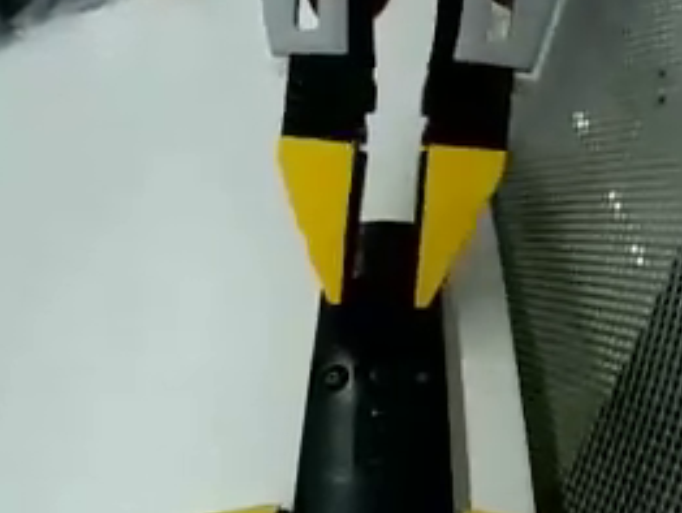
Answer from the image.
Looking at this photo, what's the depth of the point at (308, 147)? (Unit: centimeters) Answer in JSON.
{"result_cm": 14.2}
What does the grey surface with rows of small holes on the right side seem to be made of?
Metal mesh
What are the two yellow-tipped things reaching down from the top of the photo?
Gripper fingers
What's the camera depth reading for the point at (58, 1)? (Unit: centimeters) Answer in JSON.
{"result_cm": 51.1}
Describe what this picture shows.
A gripper with black and yellow fingers is positioned over a long black object on a white surface, with a grey mesh-like surface to the right.
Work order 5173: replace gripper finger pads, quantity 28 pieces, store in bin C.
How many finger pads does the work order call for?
28 pieces
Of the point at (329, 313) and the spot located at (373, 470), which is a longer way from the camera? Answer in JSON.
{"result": "point at (329, 313)"}
